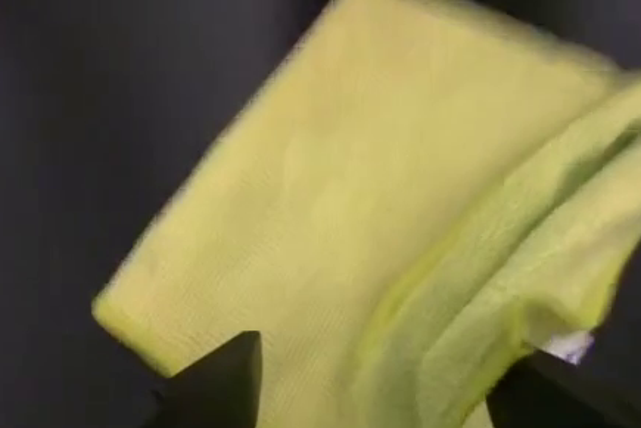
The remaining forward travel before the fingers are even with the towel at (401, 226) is 5 cm.
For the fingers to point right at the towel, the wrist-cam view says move up.
